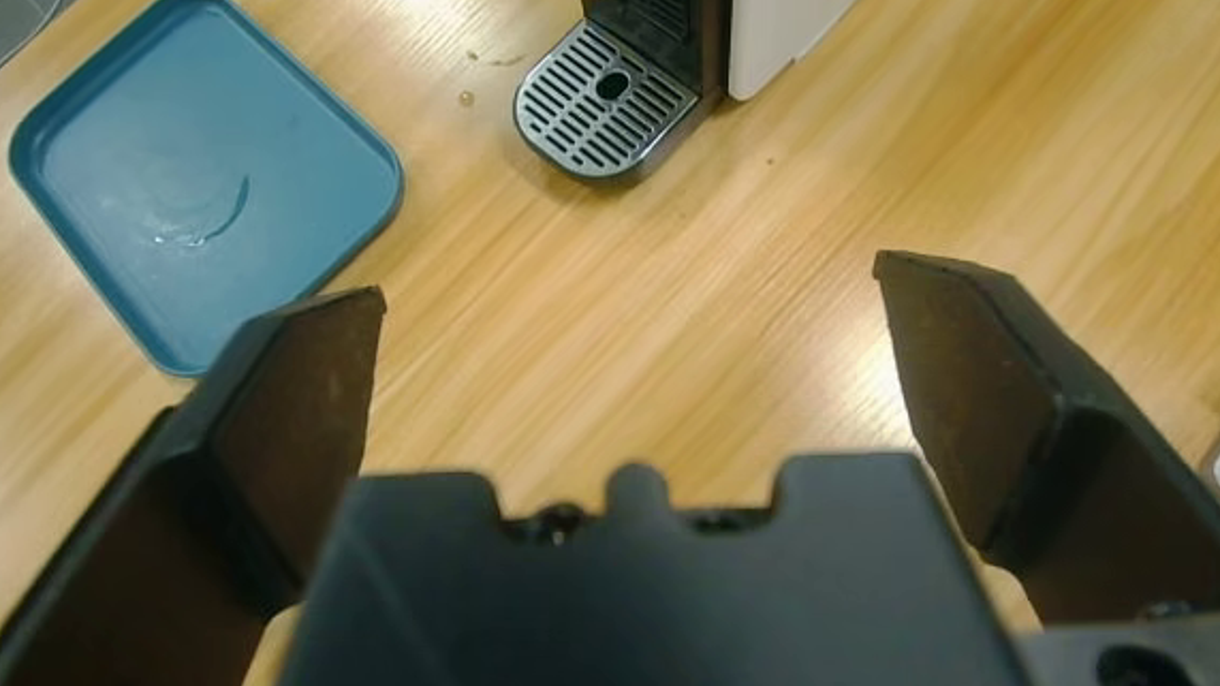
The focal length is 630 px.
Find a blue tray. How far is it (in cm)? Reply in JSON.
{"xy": [193, 165], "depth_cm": 37.9}
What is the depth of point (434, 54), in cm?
38.5
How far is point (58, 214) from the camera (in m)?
0.377
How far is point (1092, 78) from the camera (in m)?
0.333
